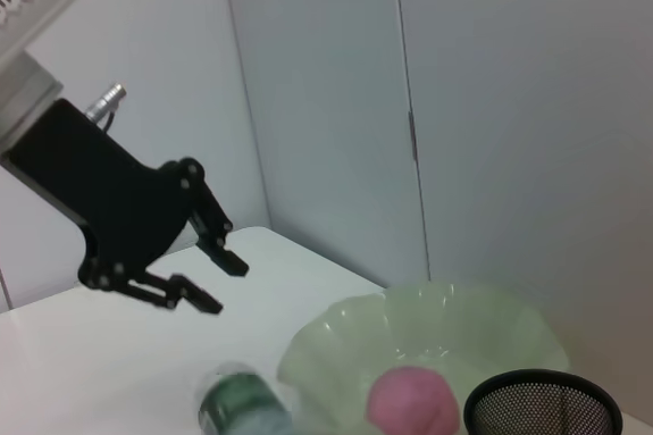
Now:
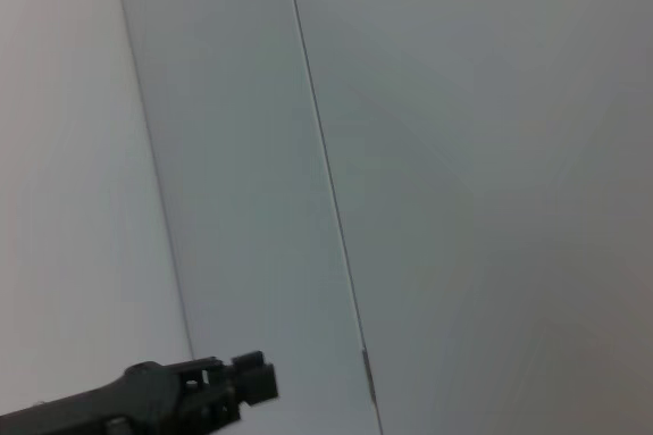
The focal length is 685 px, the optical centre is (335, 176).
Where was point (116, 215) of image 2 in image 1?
out of view
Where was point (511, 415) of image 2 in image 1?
[538, 174]
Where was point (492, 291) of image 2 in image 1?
[538, 61]
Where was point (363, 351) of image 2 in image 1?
[410, 113]
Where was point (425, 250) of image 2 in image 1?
[479, 18]
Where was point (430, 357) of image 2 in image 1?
[471, 120]
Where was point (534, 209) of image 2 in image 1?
out of view
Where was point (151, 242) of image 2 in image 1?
out of view
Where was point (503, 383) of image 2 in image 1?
[535, 146]
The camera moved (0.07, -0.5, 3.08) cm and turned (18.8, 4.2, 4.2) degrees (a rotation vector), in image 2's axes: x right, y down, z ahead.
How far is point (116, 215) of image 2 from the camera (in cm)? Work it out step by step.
Same point in image 1: out of view, so can't triangulate
Depth by eye ~ 87.4 cm
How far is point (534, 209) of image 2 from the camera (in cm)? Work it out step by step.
Same point in image 1: out of view, so can't triangulate
Depth by eye ~ 42.3 cm
